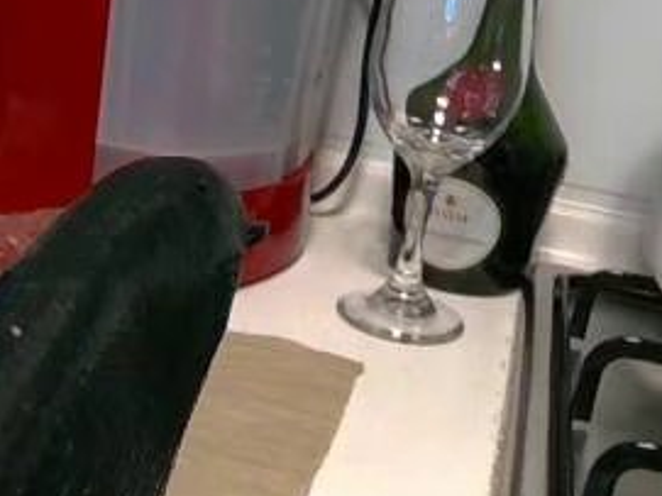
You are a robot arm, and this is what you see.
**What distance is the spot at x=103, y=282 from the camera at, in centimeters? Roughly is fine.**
8

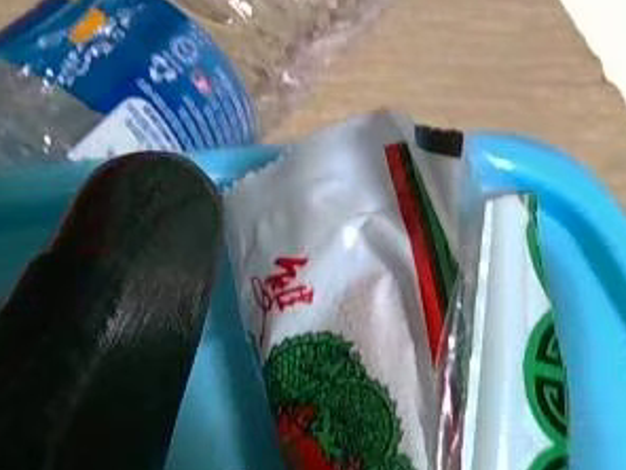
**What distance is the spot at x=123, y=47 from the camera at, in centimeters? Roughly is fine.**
18

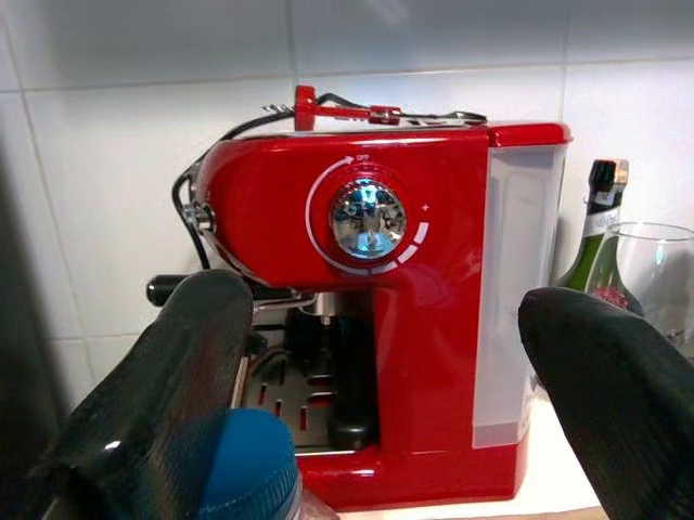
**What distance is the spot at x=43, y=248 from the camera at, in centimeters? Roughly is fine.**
48

